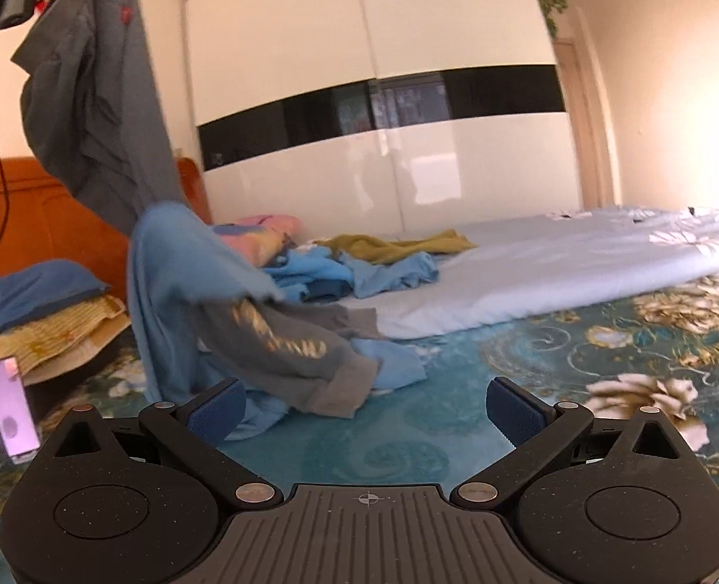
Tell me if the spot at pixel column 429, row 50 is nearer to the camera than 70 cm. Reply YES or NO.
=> NO
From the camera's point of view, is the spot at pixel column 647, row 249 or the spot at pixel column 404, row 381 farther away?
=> spot at pixel column 647, row 249
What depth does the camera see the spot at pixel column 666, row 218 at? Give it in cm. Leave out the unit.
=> 85.1
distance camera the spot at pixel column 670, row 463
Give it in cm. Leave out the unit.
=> 5.1
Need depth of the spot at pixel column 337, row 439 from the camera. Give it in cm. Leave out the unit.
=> 40.5
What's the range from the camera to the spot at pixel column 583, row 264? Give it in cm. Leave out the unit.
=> 66.0
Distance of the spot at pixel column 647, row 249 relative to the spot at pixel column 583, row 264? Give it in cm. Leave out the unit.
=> 18.8
